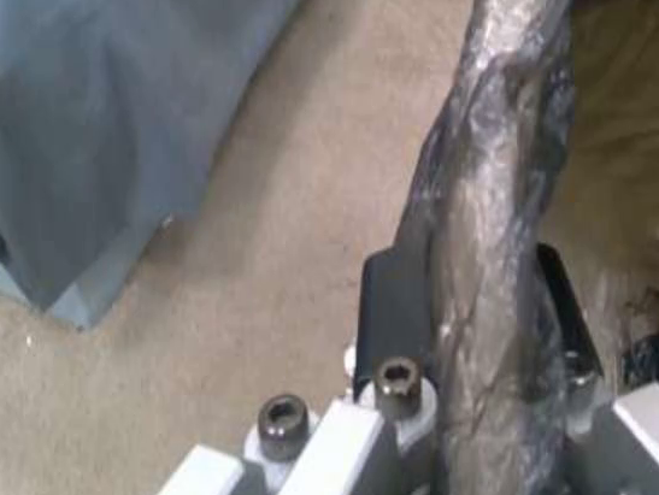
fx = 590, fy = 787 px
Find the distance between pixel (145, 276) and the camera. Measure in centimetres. 57.4 cm.
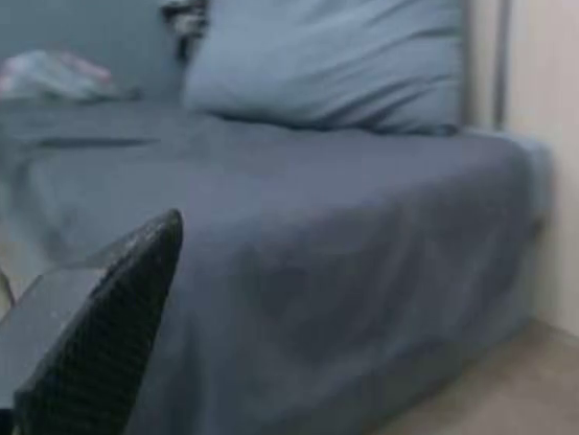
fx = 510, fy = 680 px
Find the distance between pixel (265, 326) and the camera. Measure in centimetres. 53.4 cm.
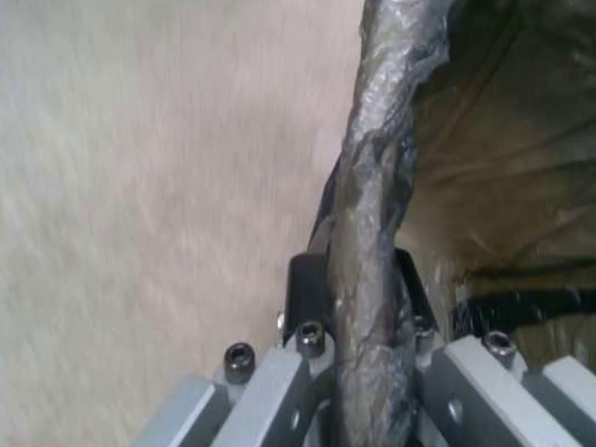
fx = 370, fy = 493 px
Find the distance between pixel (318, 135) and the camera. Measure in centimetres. 45.7 cm.
